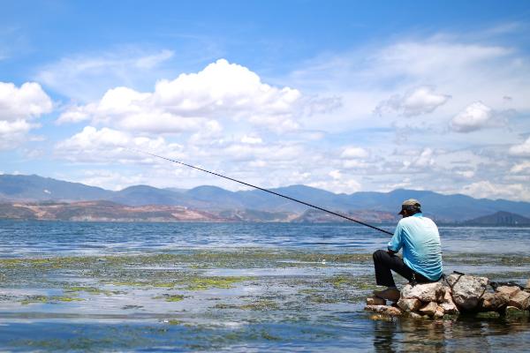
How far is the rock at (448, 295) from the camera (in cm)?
1478.1
